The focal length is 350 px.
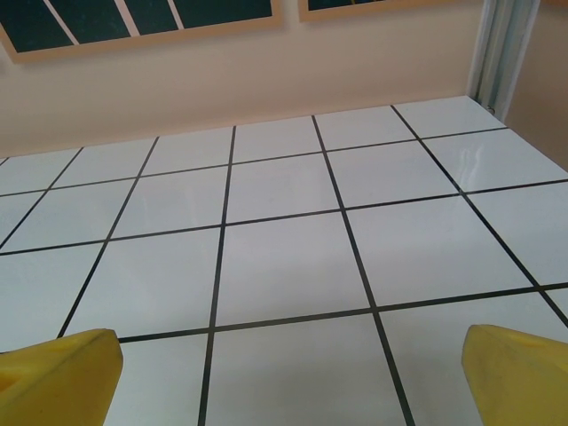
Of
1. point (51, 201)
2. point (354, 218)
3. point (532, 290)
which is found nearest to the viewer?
point (532, 290)

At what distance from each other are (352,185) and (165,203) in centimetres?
17.4

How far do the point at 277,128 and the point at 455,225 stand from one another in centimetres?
24.5

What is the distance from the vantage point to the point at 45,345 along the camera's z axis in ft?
0.264

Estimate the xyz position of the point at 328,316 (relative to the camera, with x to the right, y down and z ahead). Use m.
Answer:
(0.027, 0.061, 0.213)

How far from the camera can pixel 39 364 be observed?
0.072 m

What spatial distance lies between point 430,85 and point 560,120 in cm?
16.0

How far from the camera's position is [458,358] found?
0.601ft

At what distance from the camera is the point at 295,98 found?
1.540 feet

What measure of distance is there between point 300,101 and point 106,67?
24.8cm

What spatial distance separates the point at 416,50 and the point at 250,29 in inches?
8.28

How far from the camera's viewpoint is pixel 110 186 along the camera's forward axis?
36.6cm

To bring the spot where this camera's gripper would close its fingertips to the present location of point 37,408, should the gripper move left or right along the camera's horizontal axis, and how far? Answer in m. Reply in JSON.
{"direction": "left", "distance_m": 0.048}

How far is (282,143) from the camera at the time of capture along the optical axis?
1.300 feet

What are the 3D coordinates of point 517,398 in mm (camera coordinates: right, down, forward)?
(49, 38, 72)

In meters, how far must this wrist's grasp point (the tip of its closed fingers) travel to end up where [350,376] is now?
0.108

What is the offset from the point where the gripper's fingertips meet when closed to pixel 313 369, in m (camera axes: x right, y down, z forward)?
(0.014, 0.048, 0.095)

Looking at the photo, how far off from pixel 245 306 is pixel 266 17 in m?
0.346

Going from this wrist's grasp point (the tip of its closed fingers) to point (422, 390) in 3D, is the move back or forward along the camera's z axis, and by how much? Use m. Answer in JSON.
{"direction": "forward", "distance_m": 0.080}

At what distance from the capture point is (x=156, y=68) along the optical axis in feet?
1.432

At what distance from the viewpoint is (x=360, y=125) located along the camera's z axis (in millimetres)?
409

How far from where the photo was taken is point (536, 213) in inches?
10.30

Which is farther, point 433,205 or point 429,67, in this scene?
point 429,67

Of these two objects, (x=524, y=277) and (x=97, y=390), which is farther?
(x=524, y=277)

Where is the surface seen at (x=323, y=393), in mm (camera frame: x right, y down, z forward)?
(20, 90, 178)

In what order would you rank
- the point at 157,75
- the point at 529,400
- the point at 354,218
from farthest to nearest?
the point at 157,75, the point at 354,218, the point at 529,400

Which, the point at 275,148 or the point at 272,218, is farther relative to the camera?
the point at 275,148
